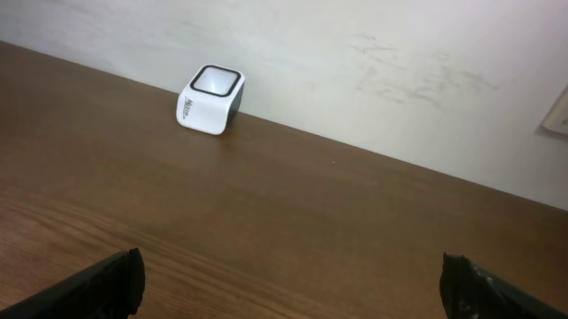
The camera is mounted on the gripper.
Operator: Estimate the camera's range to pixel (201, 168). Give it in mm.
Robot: 435 millimetres
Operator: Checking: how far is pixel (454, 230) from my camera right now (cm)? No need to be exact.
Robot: 44 centimetres
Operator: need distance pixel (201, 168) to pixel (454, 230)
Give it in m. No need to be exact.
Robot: 0.38 metres
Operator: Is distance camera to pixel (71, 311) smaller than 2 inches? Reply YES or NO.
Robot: NO
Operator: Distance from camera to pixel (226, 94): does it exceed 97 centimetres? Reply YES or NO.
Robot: NO
